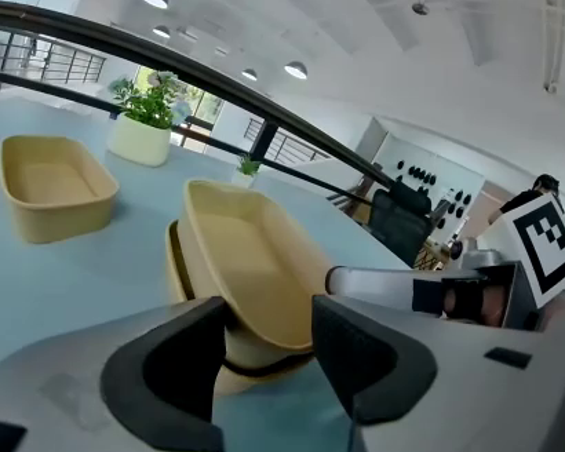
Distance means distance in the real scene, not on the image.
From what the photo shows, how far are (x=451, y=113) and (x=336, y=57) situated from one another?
3163mm

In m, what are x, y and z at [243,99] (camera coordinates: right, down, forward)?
(-0.137, -0.444, 0.642)

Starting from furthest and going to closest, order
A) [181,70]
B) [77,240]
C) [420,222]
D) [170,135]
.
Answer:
1. [420,222]
2. [181,70]
3. [170,135]
4. [77,240]

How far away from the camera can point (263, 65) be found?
5.15 m

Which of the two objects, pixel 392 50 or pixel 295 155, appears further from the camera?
pixel 295 155

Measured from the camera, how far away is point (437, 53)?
7.775ft

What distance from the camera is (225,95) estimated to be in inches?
23.96

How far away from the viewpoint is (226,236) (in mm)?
188

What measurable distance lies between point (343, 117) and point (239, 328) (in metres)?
5.05

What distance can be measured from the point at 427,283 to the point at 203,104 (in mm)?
7220

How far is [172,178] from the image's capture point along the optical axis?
1.177ft

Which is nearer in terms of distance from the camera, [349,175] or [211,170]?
[211,170]

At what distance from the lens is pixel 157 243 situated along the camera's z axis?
21.3 centimetres

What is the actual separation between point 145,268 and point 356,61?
5318 mm

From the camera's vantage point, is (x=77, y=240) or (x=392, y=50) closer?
(x=77, y=240)

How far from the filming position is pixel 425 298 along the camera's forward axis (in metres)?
0.12

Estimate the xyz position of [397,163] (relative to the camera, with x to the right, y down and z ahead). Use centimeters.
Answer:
(290.9, -149.8, 473.1)

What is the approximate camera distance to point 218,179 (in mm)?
467

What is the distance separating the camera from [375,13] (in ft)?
7.28

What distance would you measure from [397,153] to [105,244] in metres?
5.77

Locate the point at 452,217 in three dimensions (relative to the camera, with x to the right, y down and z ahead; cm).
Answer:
(363.3, -8.1, 381.6)

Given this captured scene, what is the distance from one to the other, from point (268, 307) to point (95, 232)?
186 mm

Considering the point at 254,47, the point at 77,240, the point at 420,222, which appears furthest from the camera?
the point at 254,47
